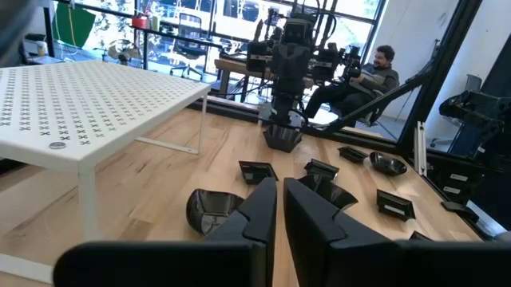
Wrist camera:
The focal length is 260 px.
### Is the square black mini plate located at column 256, row 171 positioned to the left or right of the gripper in this frame?
left

